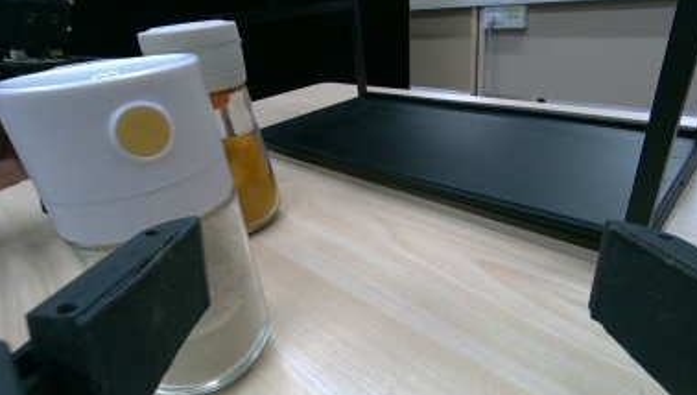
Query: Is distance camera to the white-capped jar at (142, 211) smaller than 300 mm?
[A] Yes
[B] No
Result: [A]
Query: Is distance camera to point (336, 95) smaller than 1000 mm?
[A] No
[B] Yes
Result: [B]
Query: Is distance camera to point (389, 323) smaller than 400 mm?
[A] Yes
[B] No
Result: [A]
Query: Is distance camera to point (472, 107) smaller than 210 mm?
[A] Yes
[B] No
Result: [B]
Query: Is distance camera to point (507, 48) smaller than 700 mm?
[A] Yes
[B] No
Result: [B]
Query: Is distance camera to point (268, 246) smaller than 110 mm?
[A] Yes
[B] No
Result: [B]
